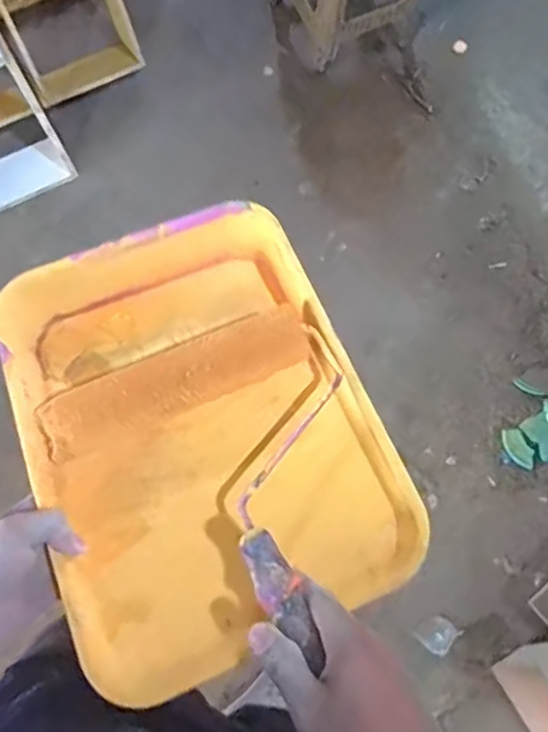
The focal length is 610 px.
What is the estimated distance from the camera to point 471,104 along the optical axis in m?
1.871

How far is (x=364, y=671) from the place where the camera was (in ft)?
1.222

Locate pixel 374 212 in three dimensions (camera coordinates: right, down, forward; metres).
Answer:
(0.286, -0.437, 1.712)

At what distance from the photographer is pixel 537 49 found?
1.943m

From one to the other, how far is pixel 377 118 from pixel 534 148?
1.574ft

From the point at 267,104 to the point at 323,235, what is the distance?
0.490 meters

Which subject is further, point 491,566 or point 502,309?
point 502,309

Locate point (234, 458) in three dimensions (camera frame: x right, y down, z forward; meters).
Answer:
(-0.035, 0.082, 0.544)

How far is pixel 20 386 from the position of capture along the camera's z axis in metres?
0.541

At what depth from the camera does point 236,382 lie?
541 millimetres

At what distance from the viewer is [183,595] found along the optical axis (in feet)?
1.653

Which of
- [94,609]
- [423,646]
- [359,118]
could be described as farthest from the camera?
[359,118]

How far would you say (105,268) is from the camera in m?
0.599

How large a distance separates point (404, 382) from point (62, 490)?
1.240 m

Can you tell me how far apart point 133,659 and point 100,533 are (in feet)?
0.340

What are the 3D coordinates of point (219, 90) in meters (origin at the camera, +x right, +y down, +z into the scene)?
(-0.172, -0.868, 1.889)

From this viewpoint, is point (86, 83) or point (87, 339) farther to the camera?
point (86, 83)

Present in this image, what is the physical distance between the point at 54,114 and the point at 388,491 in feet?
5.960

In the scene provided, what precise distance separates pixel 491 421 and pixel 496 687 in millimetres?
609

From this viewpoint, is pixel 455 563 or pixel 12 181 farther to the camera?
pixel 12 181

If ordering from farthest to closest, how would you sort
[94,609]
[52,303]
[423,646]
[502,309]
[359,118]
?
1. [359,118]
2. [502,309]
3. [423,646]
4. [52,303]
5. [94,609]

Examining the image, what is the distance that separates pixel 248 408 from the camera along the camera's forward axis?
0.561 m

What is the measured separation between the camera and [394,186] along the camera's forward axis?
1.727m
